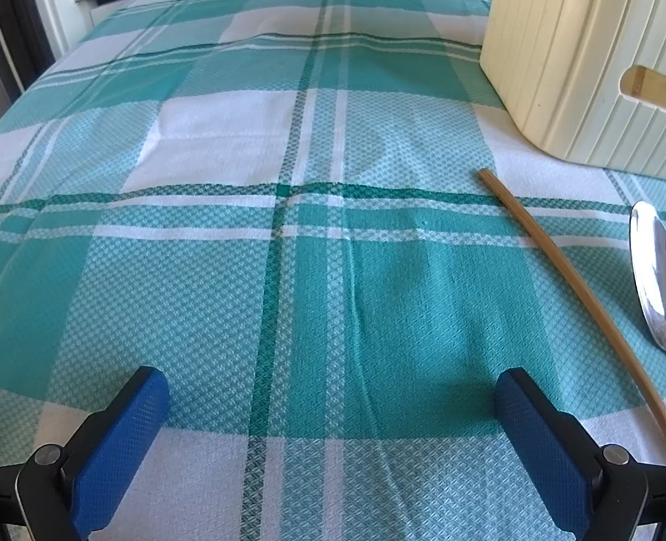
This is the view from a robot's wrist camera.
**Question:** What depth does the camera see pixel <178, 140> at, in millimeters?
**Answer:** 176 millimeters.

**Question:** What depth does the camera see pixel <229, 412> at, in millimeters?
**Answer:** 105 millimeters.

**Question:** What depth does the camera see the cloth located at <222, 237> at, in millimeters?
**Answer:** 141 millimeters.

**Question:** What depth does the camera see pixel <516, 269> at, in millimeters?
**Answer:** 134 millimeters.

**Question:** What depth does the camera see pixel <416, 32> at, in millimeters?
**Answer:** 259 millimeters.

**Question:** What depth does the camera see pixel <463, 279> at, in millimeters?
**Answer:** 131 millimeters.

